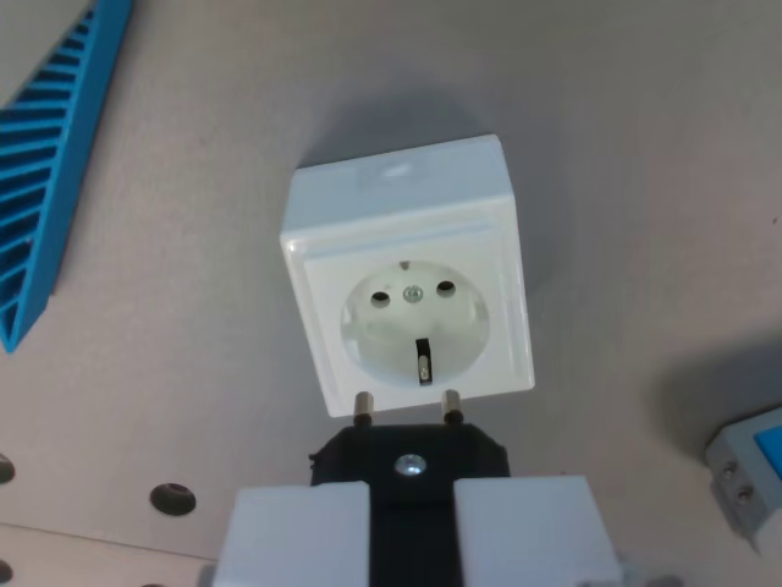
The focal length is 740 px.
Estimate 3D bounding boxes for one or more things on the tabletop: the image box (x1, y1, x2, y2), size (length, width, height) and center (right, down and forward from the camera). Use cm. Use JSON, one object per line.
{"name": "white power socket", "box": [280, 136, 534, 417], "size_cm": [5.9, 5.8, 5.1], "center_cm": [0.6, -0.7, 21.6]}

